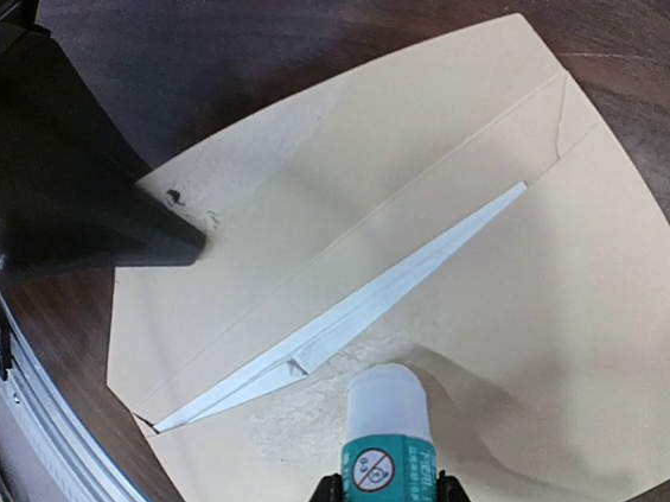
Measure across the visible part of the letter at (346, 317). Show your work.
Actual size ≈ 1.0 cm
Edge pixels: (338, 304), (357, 334)
Size in pixels = √((357 - 338)² + (334 - 304)²) = 36 px
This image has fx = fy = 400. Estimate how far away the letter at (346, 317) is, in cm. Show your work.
Depth = focal length × actual size / size in pixels = 400 × 1.0 / 36 = 11.1 cm
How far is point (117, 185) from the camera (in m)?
0.084
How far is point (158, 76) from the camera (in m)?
0.134
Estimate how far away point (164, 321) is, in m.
0.140
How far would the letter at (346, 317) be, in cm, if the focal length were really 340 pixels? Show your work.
Depth = focal length × actual size / size in pixels = 340 × 1.0 / 36 = 9.4 cm
